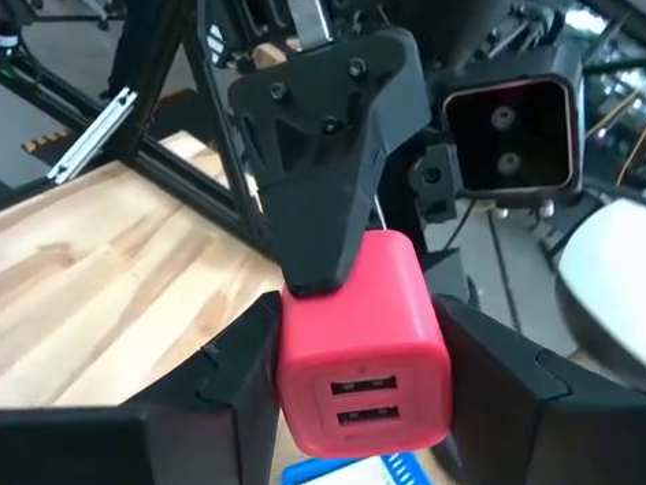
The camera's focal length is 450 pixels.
Prompt: Depth difference? point 541,91 vs. point 275,128.
Options: 5 mm | 21 mm | 10 mm
Response: 21 mm

Prompt: For this image, determine the depth of point 199,303.
Options: 122 mm | 254 mm | 527 mm
Response: 527 mm

Prompt: I'd like the distance from the camera to point 418,345.
Options: 79 mm | 37 mm | 17 mm
Response: 79 mm

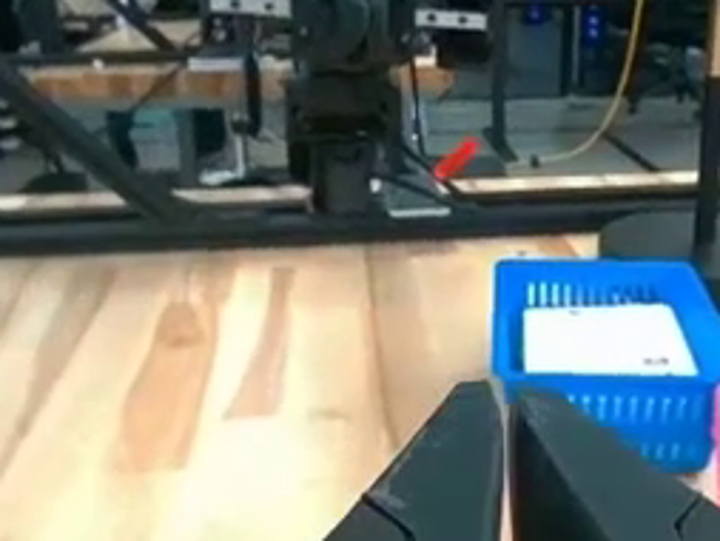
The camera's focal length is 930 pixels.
Prompt: Depth difference? point 348,146 vs. point 132,411.
Options: 400 mm | 237 mm | 675 mm | 1140 mm
Response: 237 mm

Prompt: For this image, determine the depth of point 328,209.
Options: 764 mm | 476 mm
Response: 764 mm

Prompt: I'd like the distance from the camera to point 29,12.
Options: 3781 mm | 2298 mm
Response: 2298 mm

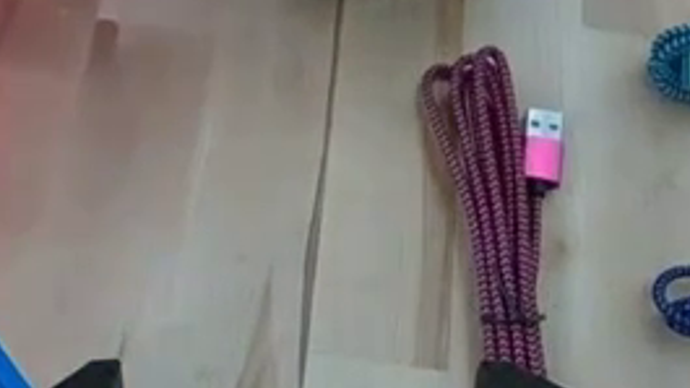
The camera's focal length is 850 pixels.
Prompt: For this image, determine the depth of point 550,311.
Options: 275 mm | 165 mm
Response: 275 mm

Prompt: I'd like the distance from the camera to point 529,209.
Options: 283 mm | 180 mm | 115 mm | 73 mm
Response: 283 mm

